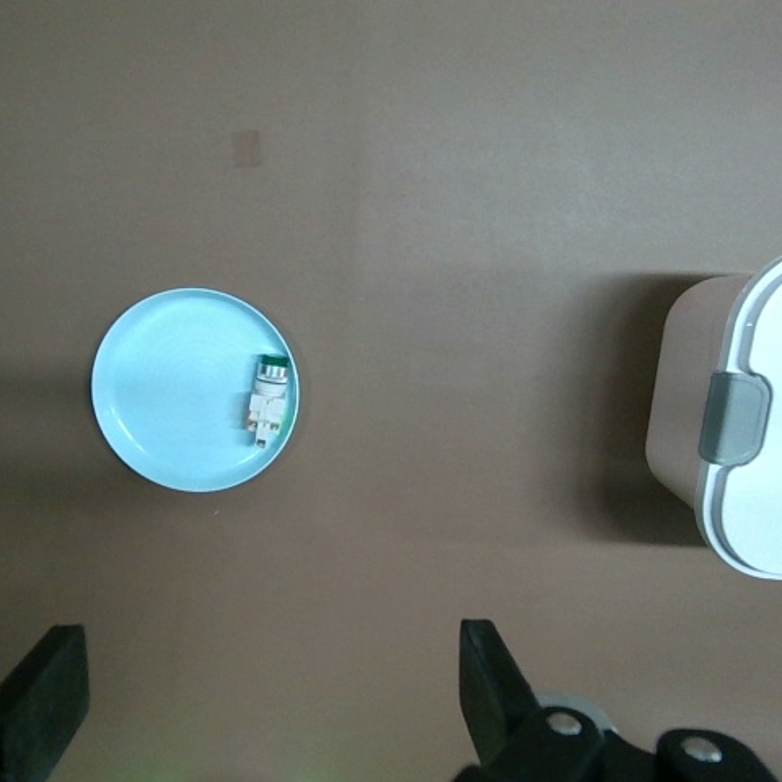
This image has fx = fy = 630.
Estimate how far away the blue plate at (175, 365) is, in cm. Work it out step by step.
Real span ≈ 18.5 cm
Edge pixels: (92, 390), (298, 390)
Span in pixels = 298 - 92 = 206 px
Distance from the camera = focal length * real span / span in pixels = 630 * 18.5 / 206 = 56.6 cm
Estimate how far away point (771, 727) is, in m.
0.648
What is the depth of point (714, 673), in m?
0.636
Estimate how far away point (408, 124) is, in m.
0.534
